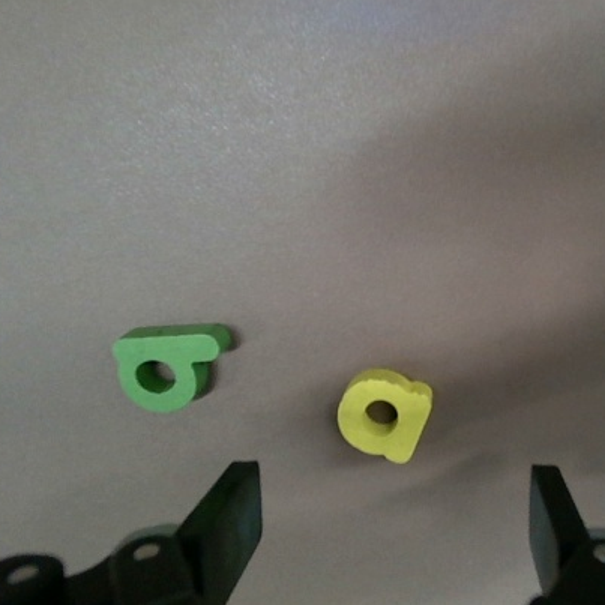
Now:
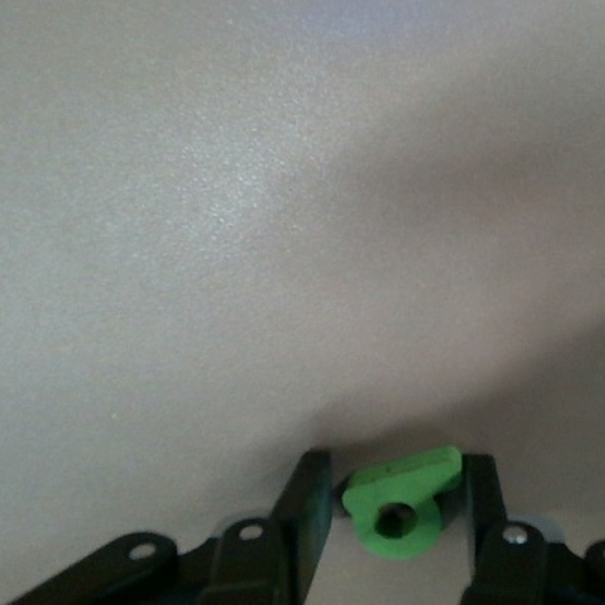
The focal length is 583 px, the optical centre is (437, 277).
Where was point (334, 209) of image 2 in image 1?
[79, 93]
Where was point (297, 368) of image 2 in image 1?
[60, 241]
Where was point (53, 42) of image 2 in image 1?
out of view
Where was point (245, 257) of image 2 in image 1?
[5, 135]
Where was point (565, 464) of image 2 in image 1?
[298, 340]
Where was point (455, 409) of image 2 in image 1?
[199, 284]
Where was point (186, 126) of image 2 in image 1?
out of view
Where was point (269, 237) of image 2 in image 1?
[25, 118]
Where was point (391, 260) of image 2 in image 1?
[133, 143]
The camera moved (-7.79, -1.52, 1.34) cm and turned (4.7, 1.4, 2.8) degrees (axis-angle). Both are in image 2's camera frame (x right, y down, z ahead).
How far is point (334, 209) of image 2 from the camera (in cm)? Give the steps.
Match in image 1: (79, 93)
Lens distortion: small
Without the rotation = (79, 93) rotated by (-4.7, -1.4, -2.8) degrees = (60, 160)
Disparity in x = 60 - 334 = -274 px
Pixels from centre = 60 - 437 = -377 px
Depth = (focal length * move right - pixels from centre * move ahead) / disparity = (583 * (-7.79) - (-377) * 1.34) / (-274) = (-4541.57 - (-505.18)) / (-274) = -4036.39 / (-274) = 14.7 cm
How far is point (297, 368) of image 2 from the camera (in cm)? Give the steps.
Match in image 1: (60, 241)
Lens distortion: small
Without the rotation = (60, 241) rotated by (-4.7, -1.4, -2.8) degrees = (39, 308)
Disparity in x = 39 - 297 = -258 px
Pixels from centre = 39 - 437 = -398 px
Depth = (focal length * move right - pixels from centre * move ahead) / disparity = (583 * (-7.79) - (-398) * 1.34) / (-258) = (-4541.57 - (-533.32)) / (-258) = -4008.25 / (-258) = 15.5 cm
